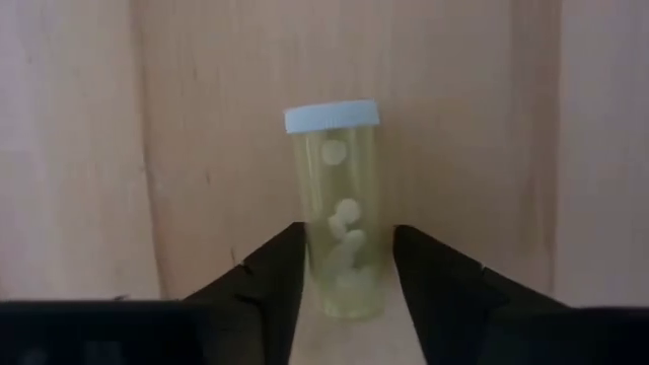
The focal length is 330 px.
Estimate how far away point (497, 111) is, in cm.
10.1
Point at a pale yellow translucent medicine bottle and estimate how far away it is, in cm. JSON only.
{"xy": [330, 128], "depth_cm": 9.6}
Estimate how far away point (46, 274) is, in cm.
12.6
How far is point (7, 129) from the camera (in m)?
0.12
